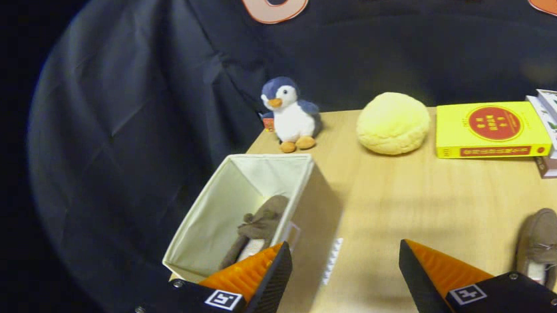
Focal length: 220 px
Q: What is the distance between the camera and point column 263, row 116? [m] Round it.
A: 0.64 meters
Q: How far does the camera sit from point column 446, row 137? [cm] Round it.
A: 36 centimeters
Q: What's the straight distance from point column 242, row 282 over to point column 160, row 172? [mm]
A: 851 millimeters
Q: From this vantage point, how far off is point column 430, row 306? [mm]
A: 56 millimeters
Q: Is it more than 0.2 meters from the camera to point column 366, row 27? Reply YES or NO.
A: YES
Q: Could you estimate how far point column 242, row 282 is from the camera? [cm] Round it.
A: 10 centimeters
